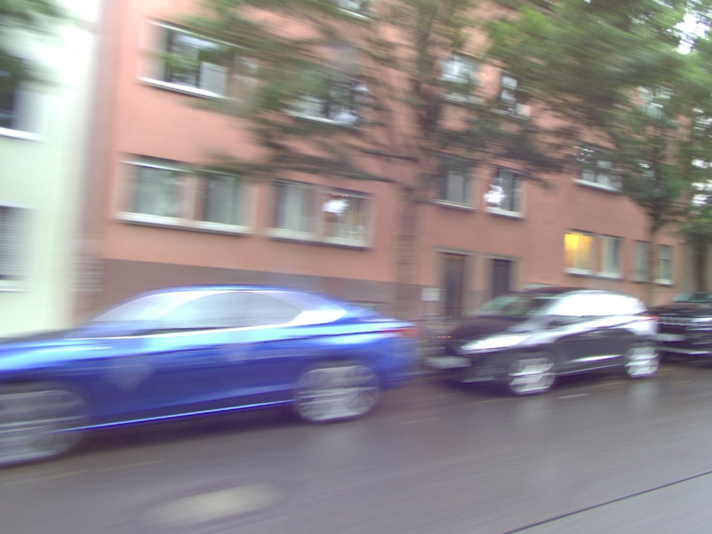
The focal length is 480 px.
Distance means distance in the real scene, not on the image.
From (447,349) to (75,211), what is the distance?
314 inches

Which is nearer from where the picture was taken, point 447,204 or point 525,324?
point 525,324

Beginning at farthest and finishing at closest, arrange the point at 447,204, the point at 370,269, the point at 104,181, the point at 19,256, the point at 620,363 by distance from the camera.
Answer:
1. the point at 447,204
2. the point at 370,269
3. the point at 104,181
4. the point at 19,256
5. the point at 620,363

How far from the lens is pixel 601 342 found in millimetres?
7152

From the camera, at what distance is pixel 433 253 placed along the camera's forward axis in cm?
1340

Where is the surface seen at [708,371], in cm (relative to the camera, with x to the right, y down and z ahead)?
(613, 174, 810)

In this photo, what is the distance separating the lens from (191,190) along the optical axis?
1090 centimetres

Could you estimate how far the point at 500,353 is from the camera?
20.7 feet

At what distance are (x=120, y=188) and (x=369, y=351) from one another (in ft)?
24.7

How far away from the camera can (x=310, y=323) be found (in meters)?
5.15

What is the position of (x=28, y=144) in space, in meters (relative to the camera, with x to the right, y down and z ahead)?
(-6.31, -2.27, 9.59)

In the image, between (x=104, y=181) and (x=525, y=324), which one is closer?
(x=525, y=324)

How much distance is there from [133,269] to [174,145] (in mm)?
2740

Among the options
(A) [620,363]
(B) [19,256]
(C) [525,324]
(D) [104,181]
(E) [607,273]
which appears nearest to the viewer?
(C) [525,324]

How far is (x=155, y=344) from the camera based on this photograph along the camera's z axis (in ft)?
14.6

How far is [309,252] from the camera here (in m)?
11.9

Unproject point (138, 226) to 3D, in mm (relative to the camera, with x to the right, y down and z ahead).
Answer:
(-4607, -825, 10452)

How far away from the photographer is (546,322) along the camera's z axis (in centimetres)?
670

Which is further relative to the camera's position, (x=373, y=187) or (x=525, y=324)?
(x=373, y=187)

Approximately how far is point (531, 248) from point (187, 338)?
1251 centimetres

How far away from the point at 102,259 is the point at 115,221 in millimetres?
810

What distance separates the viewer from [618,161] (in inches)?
427

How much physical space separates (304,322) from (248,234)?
21.9ft
